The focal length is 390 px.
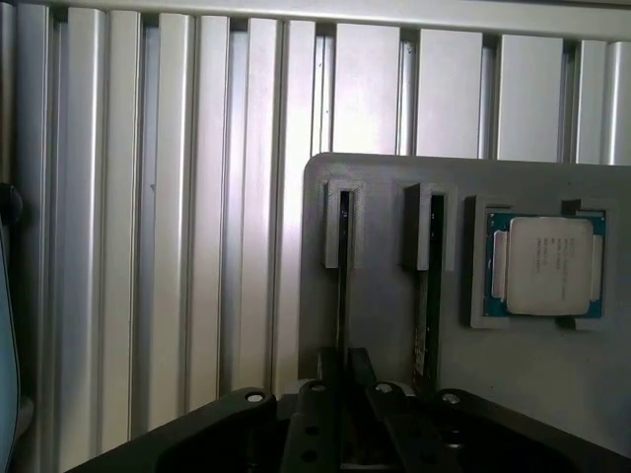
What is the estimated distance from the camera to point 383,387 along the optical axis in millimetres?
111

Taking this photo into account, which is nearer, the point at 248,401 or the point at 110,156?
the point at 248,401

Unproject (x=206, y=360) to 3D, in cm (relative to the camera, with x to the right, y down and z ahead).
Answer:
(-5.0, 5.5, 18.0)

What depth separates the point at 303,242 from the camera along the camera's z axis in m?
0.173

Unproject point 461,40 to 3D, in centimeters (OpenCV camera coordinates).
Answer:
(7.0, -9.5, 18.3)

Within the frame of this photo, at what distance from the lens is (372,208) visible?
17.3 cm

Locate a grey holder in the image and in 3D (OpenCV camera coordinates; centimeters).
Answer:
(384, 326), at (3.1, 3.8, 17.4)

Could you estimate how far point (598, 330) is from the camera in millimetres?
179

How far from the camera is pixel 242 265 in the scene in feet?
0.591

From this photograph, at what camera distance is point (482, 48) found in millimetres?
186

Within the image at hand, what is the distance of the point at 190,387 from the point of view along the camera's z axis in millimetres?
180

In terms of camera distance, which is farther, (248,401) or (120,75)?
(120,75)

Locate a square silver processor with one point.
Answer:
(547, 264)

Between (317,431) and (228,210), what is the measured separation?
0.117 meters

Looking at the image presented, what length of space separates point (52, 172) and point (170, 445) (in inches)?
6.02

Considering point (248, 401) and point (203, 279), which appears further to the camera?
point (203, 279)

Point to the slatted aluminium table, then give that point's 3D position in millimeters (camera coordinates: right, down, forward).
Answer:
(196, 246), at (-55, 3, 179)

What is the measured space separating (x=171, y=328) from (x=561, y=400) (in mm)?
185

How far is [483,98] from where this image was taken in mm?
186

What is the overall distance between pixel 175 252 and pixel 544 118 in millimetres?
186
